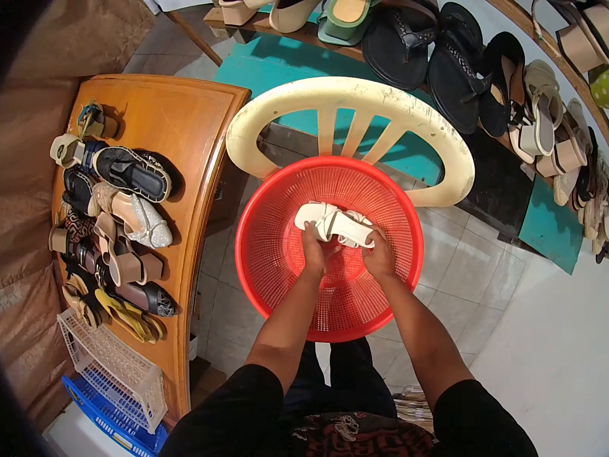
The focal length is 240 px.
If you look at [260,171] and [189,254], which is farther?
[260,171]

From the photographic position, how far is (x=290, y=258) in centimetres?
74.0

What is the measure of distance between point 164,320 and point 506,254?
174.6cm

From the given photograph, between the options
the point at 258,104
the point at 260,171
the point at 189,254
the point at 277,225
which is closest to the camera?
the point at 258,104

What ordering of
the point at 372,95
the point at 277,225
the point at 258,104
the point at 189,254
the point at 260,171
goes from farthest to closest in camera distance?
the point at 277,225 > the point at 260,171 > the point at 189,254 > the point at 258,104 > the point at 372,95

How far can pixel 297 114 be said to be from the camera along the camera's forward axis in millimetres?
522

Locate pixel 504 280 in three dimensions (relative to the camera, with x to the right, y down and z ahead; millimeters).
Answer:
(1325, 363, 1121)

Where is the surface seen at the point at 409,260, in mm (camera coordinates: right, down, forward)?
(274, 86, 566)

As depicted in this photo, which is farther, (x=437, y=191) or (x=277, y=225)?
(x=277, y=225)

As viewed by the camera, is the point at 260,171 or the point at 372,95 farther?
the point at 260,171

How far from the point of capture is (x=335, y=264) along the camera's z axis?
73.6cm

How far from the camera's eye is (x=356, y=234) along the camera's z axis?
2.052 feet

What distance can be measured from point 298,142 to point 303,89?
847 mm

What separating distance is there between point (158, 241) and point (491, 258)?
5.272ft

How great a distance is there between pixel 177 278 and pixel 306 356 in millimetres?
397

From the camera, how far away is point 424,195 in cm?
44.9

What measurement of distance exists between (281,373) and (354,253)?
1.614ft

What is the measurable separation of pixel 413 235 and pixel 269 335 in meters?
0.399

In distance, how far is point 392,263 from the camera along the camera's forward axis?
22.46 inches

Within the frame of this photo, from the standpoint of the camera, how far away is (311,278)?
21.27 inches

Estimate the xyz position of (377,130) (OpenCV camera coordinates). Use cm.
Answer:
(12.2, -16.9, 36.2)

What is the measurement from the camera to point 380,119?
1.063 ft

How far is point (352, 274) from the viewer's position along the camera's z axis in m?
0.756
